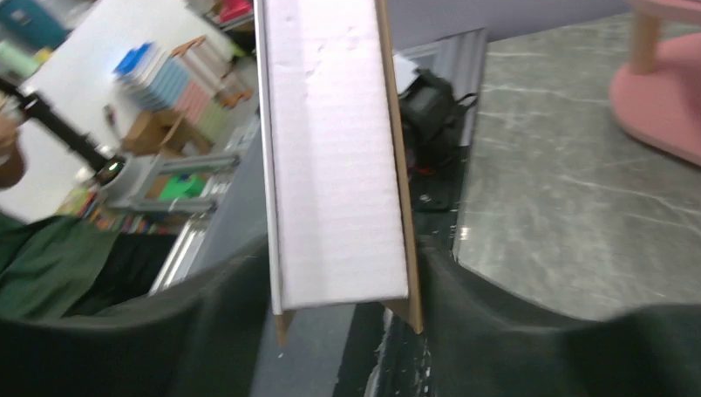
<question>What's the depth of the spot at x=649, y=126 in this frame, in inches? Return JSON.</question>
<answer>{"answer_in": 17}</answer>
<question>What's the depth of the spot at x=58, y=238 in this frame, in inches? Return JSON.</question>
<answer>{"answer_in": 36}</answer>
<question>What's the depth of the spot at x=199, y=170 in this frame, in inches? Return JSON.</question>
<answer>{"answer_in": 35}</answer>
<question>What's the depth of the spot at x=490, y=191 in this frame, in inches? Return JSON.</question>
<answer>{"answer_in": 20}</answer>
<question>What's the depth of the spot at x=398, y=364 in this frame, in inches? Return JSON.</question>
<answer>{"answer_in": 18}</answer>
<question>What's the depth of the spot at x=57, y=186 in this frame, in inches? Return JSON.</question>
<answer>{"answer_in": 82}</answer>
